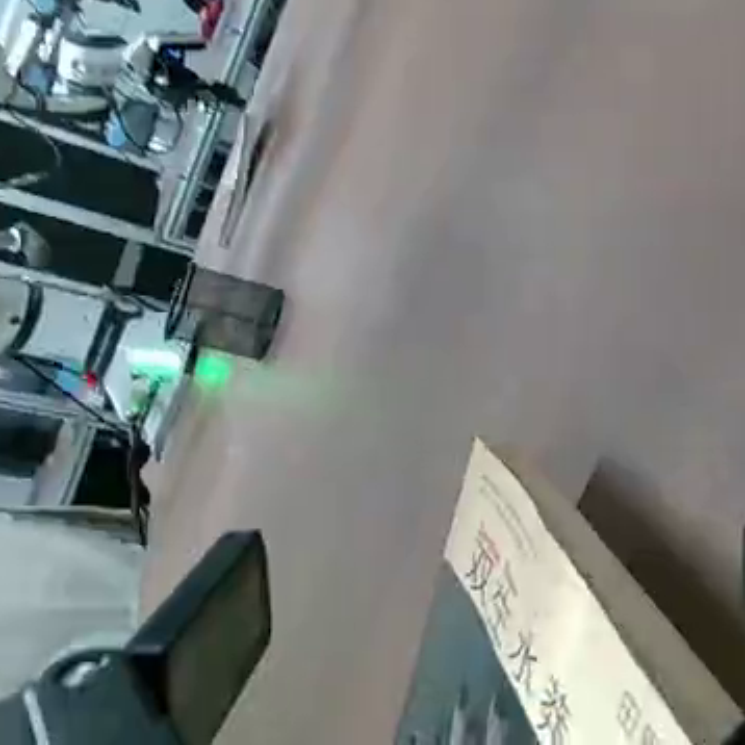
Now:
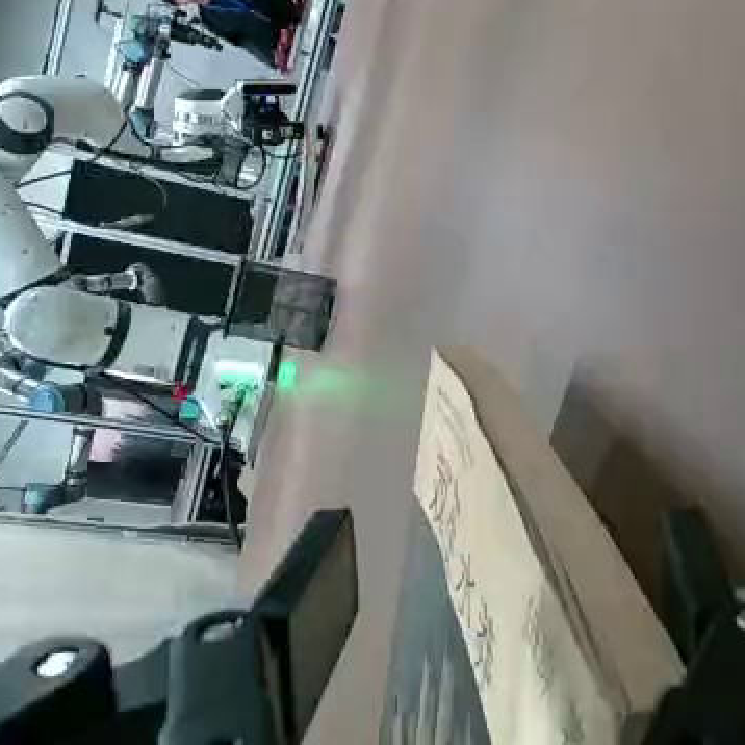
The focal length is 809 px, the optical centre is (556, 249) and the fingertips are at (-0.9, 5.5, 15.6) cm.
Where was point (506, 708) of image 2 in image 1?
out of view
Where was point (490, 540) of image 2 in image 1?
[558, 628]
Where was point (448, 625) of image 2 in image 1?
[496, 685]
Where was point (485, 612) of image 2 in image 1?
[555, 688]
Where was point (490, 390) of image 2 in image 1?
[544, 490]
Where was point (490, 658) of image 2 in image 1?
[560, 724]
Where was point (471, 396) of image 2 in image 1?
[529, 495]
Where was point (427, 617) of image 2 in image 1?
[462, 673]
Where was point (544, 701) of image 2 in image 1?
out of view
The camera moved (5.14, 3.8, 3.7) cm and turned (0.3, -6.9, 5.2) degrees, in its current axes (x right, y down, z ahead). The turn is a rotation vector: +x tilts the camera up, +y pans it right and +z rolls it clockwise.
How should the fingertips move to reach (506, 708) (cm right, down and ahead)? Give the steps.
Match in image 1: out of view, so can't triangulate
Depth by eye ≈ 14.5 cm
Right of the camera = (x − centre x) × depth ÷ focal length = (506 − 556) × 14.5 ÷ 809 = -0.9 cm
Down from the camera = (y − centre y) × depth ÷ focal length = (708 − 249) × 14.5 ÷ 809 = 8.2 cm
Offset = (right, down, depth) − fingertips = (-0.9, 8.2, 14.5) − (-0.9, 5.5, 15.6) = (0.0, 2.7, -1.1) cm
Between the fingers? no
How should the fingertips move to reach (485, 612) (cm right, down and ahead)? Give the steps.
Match in image 1: (555, 688)
Lens distortion: small
With the camera's turn undone = (555, 688) rotated by (-0.3, 6.9, -5.2) degrees = (694, 692)
Disparity in x = 694 − 485 = 209 px
Pixels from centre = 694 − 556 = 138 px
Depth = (focal length × move right − pixels from centre × move ahead) ÷ disparity = (809 × 5.14 − 138 × 3.7) ÷ 209 = (4158.26 − 510.6) ÷ 209 = 3647.66 ÷ 209 = 17.5 cm
Right of the camera = (x − centre x) × depth ÷ focal length = (485 − 556) × 17.5 ÷ 809 = -1.5 cm
Down from the camera = (y − centre y) × depth ÷ focal length = (612 − 249) × 17.5 ÷ 809 = 7.9 cm
Offset = (right, down, depth) − fingertips = (-1.5, 7.9, 17.5) − (-0.9, 5.5, 15.6) = (-0.6, 2.4, 1.9) cm
Between the fingers? no
